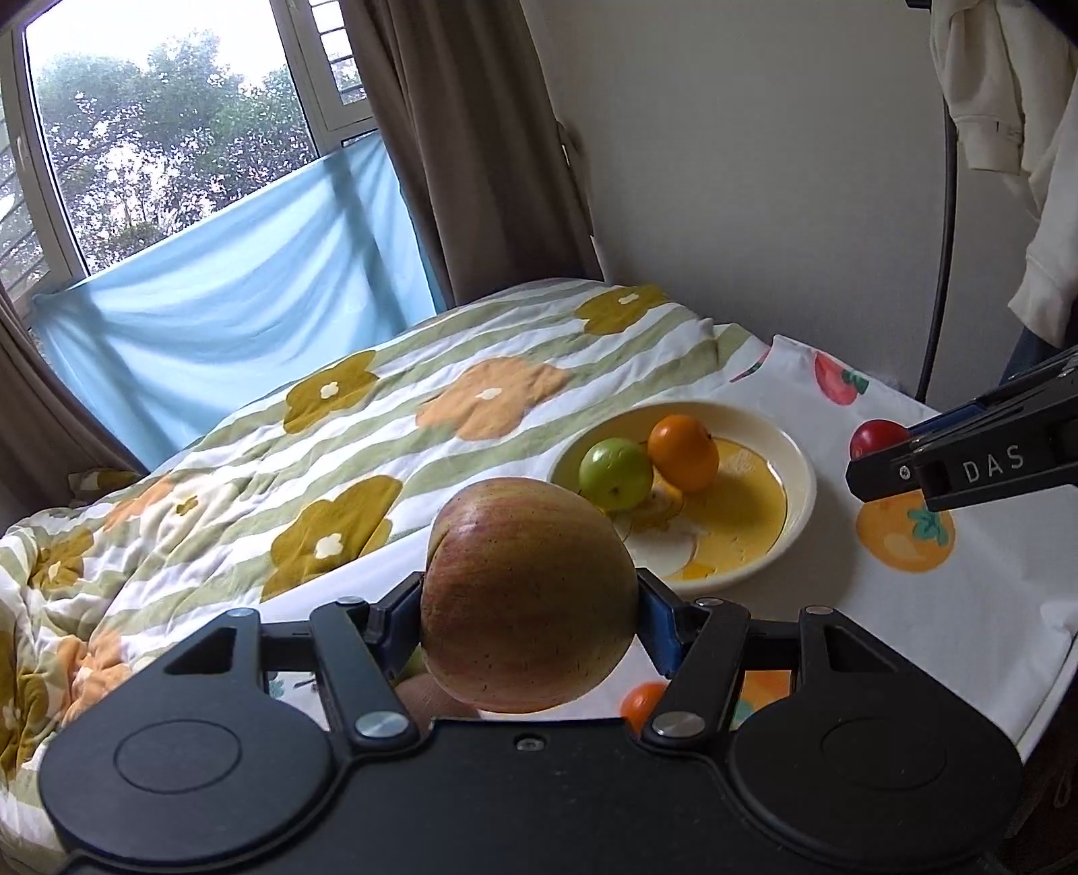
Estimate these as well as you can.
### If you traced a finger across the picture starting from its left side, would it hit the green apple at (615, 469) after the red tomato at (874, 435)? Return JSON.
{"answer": "no"}

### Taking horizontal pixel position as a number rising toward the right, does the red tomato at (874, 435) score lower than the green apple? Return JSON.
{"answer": "no"}

